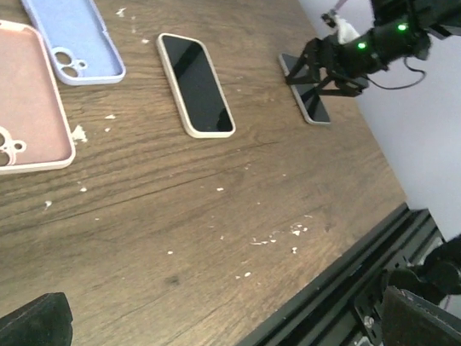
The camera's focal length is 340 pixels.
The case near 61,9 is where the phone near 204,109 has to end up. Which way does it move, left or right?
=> Left
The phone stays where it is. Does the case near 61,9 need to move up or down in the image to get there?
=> Down
